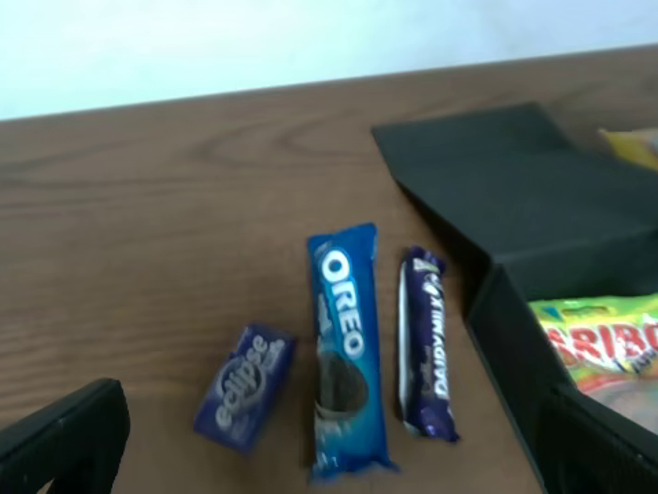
Looking through the camera, the container at column 502, row 177 is about 40.1 cm away.
The depth of the point at column 54, row 114 exceeds that of the point at column 335, row 404 by 24.2 cm.
The range from the camera to the point at column 23, row 162 is 45.1 cm.
Measured point to point, the point at column 176, row 351 and the container at column 502, row 177 are 31.1 cm apart.
The picture puts the point at column 176, row 351 at a depth of 32.5 cm.
The camera sees the point at column 580, row 389 at a depth of 27.3 cm.
By my estimate, the point at column 176, row 59 is 50.1 cm from the camera.
